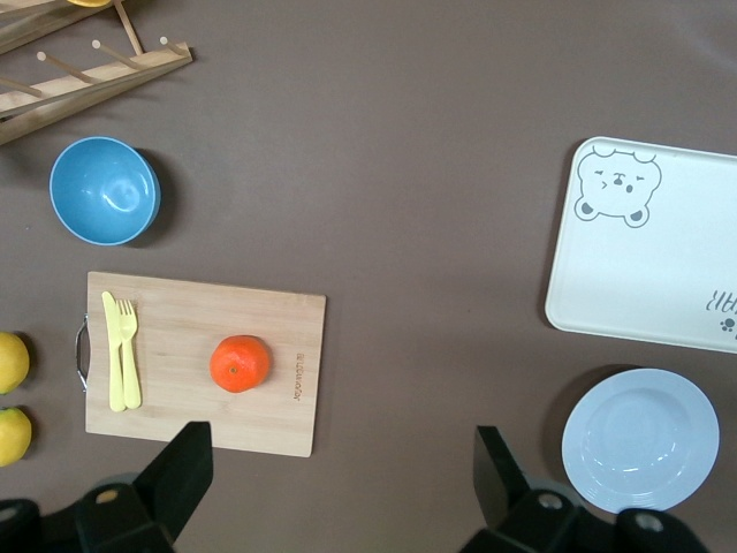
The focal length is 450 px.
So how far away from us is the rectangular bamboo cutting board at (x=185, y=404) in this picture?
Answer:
Roughly 63.8 cm.
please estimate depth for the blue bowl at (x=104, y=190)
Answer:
Roughly 59.2 cm.
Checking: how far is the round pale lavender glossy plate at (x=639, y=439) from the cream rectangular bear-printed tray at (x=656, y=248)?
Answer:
Roughly 27.9 cm.
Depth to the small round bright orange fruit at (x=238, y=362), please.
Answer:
Roughly 56.7 cm.
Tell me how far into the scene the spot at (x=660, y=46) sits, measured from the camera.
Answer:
Roughly 57.8 cm.
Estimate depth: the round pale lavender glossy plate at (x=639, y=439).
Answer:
Roughly 64.5 cm.
